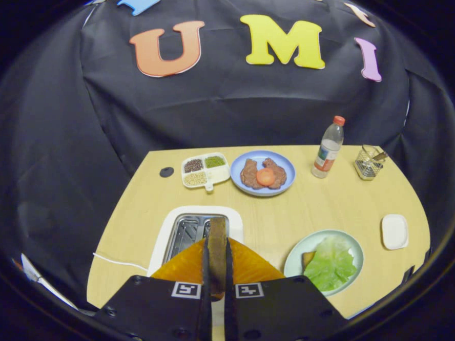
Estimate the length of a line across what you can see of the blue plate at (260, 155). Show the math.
Physical size: about 20.8 cm
Edges: (230, 173), (295, 173)
Size in pixels = 295 - 230 = 65 px
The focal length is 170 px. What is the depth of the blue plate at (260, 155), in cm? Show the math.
Distance from the camera = focal length * physical size / size in pixels = 170 * 20.8 / 65 = 54.4 cm
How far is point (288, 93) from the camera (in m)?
0.607
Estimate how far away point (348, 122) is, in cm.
65.1
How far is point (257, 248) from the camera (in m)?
0.318
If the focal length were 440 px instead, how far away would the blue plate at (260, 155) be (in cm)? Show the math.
Distance from the camera = focal length * physical size / size in pixels = 440 * 20.8 / 65 = 140.8 cm
